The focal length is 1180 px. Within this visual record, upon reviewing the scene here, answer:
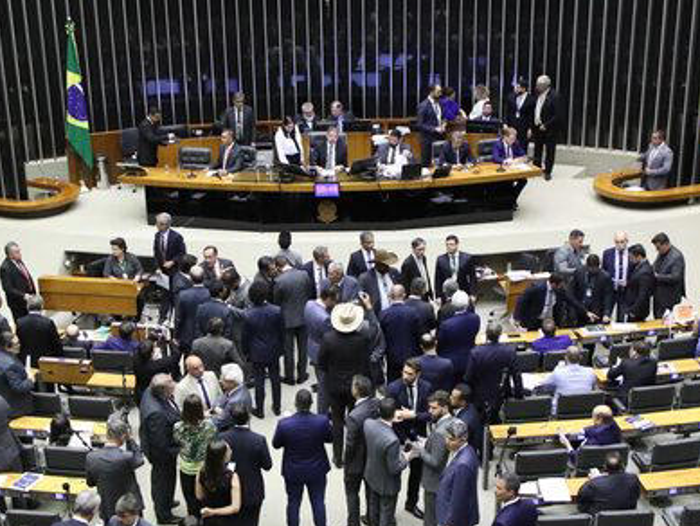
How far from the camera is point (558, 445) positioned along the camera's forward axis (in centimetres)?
1030

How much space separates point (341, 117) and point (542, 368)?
6792mm

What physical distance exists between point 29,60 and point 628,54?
9121 millimetres

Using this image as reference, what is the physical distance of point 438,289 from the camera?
1306 centimetres

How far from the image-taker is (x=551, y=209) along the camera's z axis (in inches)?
626

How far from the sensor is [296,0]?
19074 mm

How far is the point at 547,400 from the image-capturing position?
407 inches

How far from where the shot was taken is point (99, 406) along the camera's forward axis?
34.3 ft

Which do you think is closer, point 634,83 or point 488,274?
point 488,274

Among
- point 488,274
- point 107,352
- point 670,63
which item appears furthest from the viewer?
point 670,63

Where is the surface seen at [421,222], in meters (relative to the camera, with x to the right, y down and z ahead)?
(0.93, -0.53, 15.42)

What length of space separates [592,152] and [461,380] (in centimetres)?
881

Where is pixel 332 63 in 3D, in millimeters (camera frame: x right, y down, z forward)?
(-294, -3240, 19341)

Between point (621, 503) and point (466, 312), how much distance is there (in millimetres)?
2543

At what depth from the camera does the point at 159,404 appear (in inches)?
357

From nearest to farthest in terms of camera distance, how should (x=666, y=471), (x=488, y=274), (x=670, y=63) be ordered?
(x=666, y=471) → (x=488, y=274) → (x=670, y=63)

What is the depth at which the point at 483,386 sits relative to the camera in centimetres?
1022

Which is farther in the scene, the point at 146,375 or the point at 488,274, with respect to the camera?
the point at 488,274

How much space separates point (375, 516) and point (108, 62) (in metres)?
11.2

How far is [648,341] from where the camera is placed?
41.2 ft

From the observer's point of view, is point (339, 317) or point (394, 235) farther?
point (394, 235)

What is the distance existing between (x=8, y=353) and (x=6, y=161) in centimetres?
879

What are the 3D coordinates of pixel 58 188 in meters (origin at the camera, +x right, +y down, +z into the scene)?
(-4.22, -1.08, 17.08)
